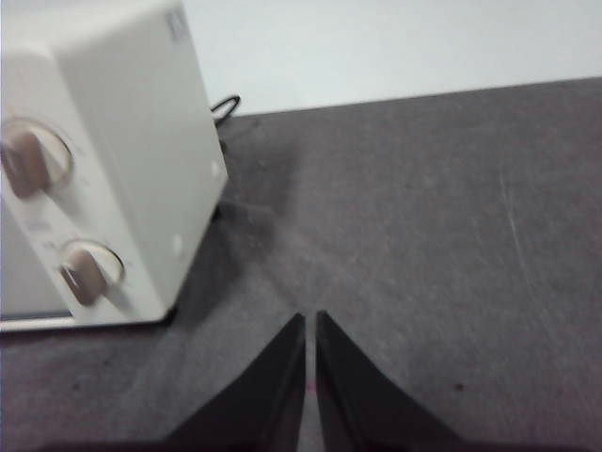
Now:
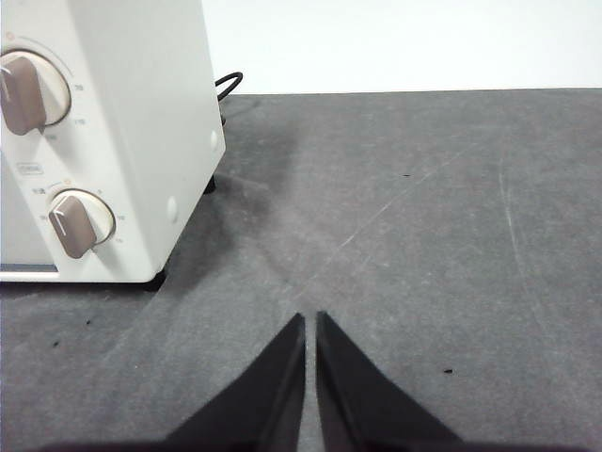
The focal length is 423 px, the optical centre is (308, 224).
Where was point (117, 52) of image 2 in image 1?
[110, 107]
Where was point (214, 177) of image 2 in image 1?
[218, 204]
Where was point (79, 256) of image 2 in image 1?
[91, 303]
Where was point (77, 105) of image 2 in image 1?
[77, 164]
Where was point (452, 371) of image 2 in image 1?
[463, 387]
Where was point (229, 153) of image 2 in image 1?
[232, 178]
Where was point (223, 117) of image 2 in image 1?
[223, 142]
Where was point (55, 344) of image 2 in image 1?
[76, 386]
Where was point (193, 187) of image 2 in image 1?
[197, 220]
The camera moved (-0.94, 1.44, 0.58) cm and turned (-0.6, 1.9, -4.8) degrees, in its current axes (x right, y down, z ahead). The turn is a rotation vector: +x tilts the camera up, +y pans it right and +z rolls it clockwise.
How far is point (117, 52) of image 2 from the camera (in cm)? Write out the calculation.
Same point in image 1: (110, 107)
Lens distortion: small
Without the rotation = (110, 107) rotated by (0.6, -1.9, 4.8) degrees = (103, 83)
Disparity in y = 83 − 52 = 31 px
Pixels from centre = 83 − 224 = -141 px
Depth = (focal length × move down − pixels from centre × move ahead) / disparity = (423 × 1.44 − (-141) × 0.58) / 31 = (609.12 − (-81.78)) / 31 = 690.9 / 31 = 22.3 cm
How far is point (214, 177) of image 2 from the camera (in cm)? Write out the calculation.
Same point in image 1: (218, 204)
Lens distortion: small
Without the rotation = (218, 204) rotated by (0.6, -1.9, 4.8) degrees = (205, 191)
Disparity in y = 191 − 177 = 14 px
Pixels from centre = 191 − 224 = -33 px
Depth = (focal length × move down − pixels from centre × move ahead) / disparity = (423 × 1.44 − (-33) × 0.58) / 14 = (609.12 − (-19.14)) / 14 = 628.26 / 14 = 44.9 cm
